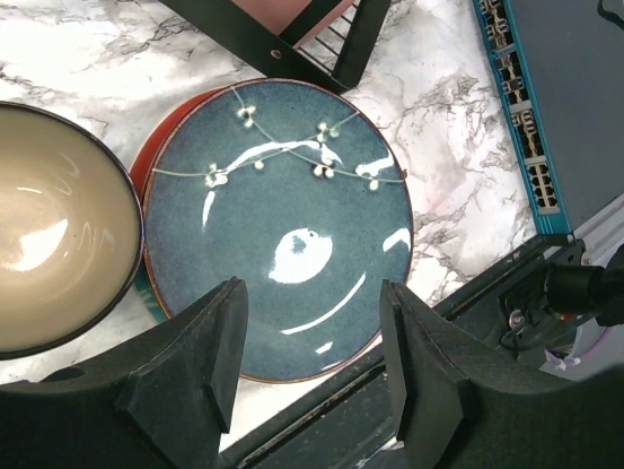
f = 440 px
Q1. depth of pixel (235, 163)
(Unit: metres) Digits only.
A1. 0.308

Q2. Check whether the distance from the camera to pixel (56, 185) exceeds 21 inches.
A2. nope

